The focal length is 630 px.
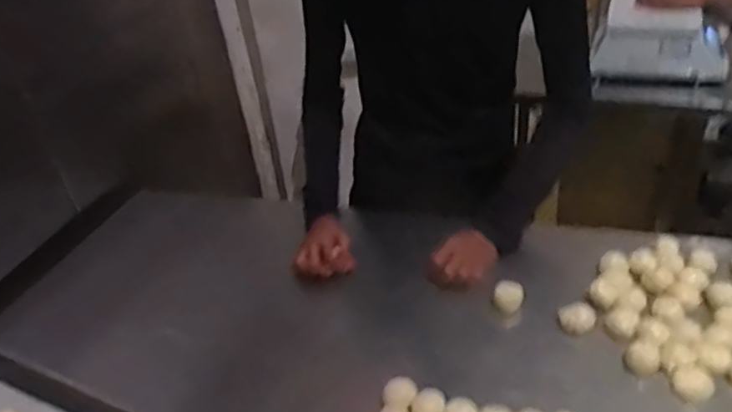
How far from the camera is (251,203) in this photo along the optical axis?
142.4 cm

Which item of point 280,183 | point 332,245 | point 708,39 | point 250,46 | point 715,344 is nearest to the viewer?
point 715,344

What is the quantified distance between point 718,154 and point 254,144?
1.378 metres

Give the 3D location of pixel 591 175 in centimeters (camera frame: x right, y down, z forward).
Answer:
(66.4, -8.9, 185.8)

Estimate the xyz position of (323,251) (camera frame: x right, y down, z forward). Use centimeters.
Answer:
(-7.2, 7.6, 105.3)

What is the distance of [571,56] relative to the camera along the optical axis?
1004 millimetres

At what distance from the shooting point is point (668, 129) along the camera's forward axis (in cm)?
173.0

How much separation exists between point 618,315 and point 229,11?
4.011 feet

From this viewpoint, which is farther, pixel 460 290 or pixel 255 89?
pixel 255 89

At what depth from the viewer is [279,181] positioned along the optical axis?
7.094 feet

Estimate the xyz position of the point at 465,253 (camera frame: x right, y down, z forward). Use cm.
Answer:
(15.8, 7.6, 99.9)

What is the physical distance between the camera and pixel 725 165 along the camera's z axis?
176.3cm

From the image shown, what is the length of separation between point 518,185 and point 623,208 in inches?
40.20

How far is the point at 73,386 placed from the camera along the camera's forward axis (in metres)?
0.845

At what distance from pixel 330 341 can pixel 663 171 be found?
4.237ft

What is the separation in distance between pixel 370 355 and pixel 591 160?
1.159m

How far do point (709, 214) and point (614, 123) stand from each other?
0.420m

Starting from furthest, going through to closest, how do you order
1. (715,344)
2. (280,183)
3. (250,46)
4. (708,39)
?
(280,183), (250,46), (708,39), (715,344)

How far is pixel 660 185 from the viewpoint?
1.843 m

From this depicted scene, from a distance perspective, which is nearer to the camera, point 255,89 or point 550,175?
point 550,175

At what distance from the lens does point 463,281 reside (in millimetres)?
974

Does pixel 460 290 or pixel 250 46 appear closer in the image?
pixel 460 290

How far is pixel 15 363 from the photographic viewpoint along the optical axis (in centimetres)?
88.2
